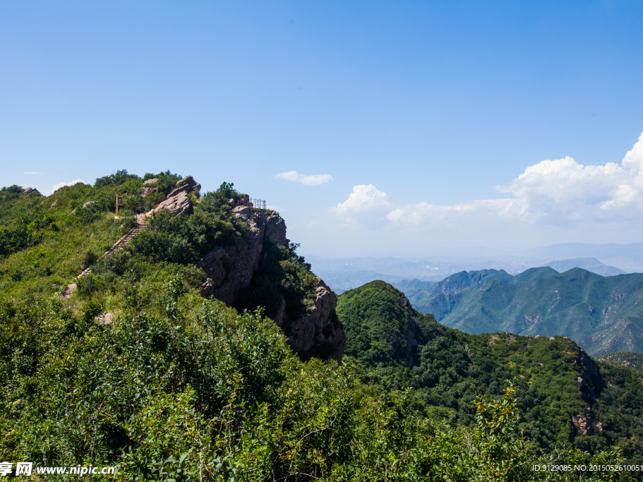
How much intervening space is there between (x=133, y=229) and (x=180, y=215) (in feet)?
16.2

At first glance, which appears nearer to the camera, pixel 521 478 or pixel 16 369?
pixel 521 478

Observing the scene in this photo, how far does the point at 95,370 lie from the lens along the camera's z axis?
11595mm

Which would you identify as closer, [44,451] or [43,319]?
[44,451]

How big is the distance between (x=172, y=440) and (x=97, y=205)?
140 feet

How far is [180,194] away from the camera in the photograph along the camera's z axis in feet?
144

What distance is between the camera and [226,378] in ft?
37.6

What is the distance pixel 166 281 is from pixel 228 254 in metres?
13.7

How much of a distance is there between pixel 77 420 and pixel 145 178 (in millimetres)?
47823

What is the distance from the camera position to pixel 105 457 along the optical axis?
9299 mm

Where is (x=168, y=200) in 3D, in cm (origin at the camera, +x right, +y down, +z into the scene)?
(-1987, -519, 4274)

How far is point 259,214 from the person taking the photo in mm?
48250

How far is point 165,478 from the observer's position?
7.29 meters

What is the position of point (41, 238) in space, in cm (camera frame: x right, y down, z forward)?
(-3121, -29, 3701)

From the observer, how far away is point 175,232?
34880 mm

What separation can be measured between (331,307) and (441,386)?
48.3 m

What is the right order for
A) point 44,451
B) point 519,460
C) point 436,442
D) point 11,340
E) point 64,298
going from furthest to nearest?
1. point 64,298
2. point 11,340
3. point 436,442
4. point 519,460
5. point 44,451

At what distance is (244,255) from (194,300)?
17.7 meters

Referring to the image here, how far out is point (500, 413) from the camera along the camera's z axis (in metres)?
10.8

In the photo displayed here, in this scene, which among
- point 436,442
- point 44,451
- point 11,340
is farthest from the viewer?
point 11,340

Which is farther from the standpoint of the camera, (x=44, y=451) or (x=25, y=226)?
(x=25, y=226)

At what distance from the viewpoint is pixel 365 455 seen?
34.7 ft

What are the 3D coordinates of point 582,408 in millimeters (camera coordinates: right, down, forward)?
(60309, 38683, 74513)
